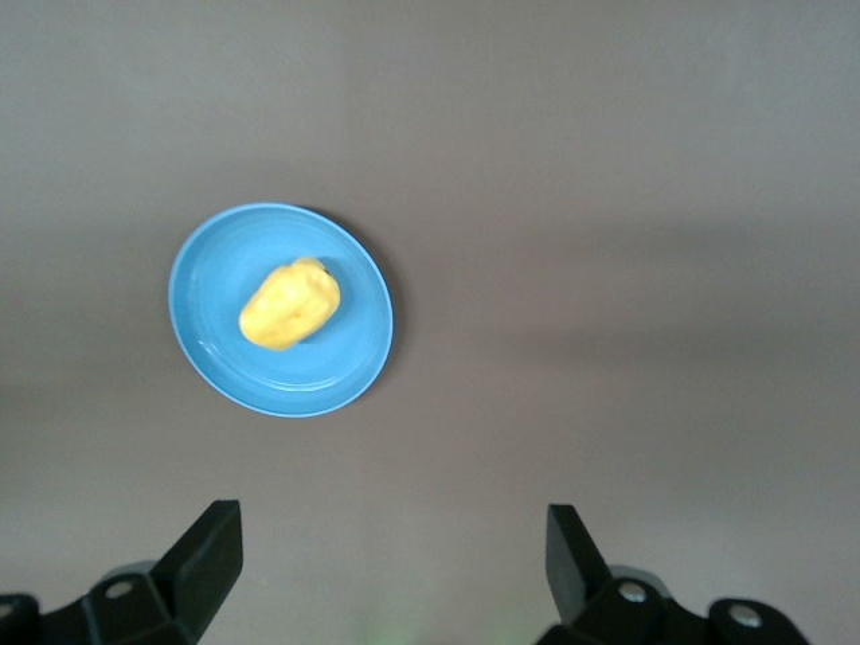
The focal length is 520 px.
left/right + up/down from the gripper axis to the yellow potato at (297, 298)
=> left by 9.6cm; up by 5.0cm
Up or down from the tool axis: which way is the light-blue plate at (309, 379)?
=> down
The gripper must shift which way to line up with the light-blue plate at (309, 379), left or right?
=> left
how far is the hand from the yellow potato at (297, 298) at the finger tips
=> 28.5cm
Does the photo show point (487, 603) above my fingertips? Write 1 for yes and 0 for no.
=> 0
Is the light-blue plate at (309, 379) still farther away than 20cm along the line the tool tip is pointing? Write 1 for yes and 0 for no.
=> 1
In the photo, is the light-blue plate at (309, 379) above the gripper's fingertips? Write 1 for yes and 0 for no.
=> 1
